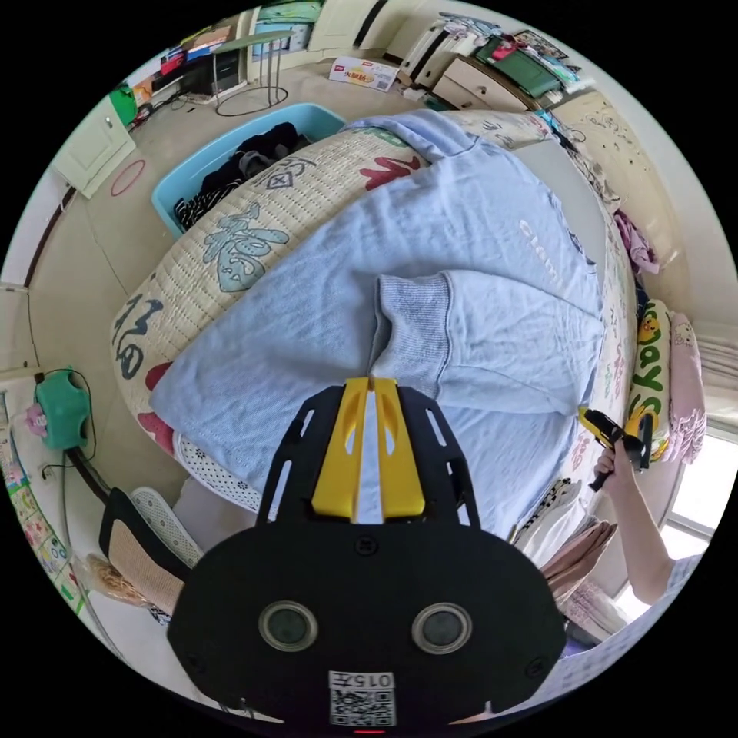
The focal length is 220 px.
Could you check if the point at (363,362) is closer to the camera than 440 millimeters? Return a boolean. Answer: True
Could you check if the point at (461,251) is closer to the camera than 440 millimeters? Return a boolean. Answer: True
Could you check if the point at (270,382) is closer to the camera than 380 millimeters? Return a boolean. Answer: True
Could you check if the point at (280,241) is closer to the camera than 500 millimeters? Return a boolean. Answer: True
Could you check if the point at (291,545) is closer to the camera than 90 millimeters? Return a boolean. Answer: True
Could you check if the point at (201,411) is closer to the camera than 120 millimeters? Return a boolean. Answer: False
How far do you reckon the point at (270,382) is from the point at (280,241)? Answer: 158 millimeters
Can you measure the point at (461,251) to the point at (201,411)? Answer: 363 millimeters
